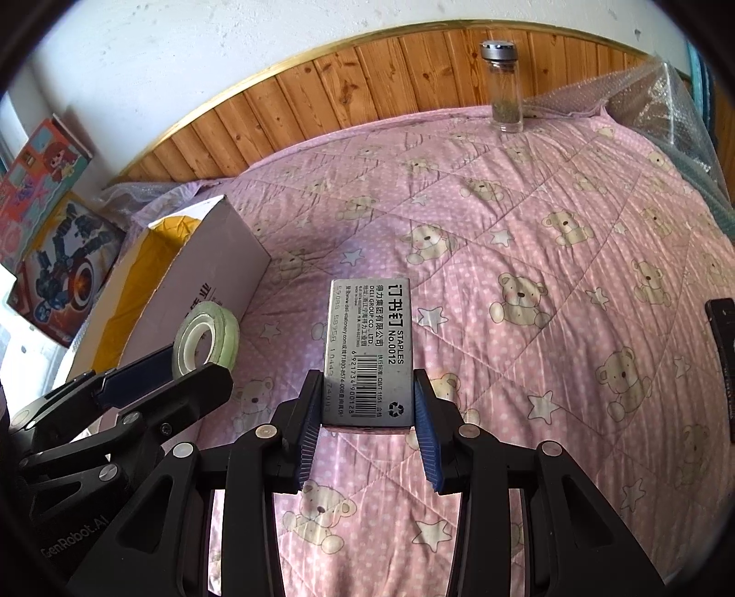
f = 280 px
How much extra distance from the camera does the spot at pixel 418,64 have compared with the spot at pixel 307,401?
about 32 centimetres
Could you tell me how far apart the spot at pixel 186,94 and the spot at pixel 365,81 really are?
about 45 centimetres
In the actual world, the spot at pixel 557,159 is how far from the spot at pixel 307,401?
about 49 centimetres
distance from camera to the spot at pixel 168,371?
about 13 centimetres
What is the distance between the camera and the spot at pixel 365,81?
about 46 centimetres
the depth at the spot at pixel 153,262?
about 39 centimetres
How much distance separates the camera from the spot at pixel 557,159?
about 33 centimetres
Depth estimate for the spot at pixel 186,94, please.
about 46 centimetres
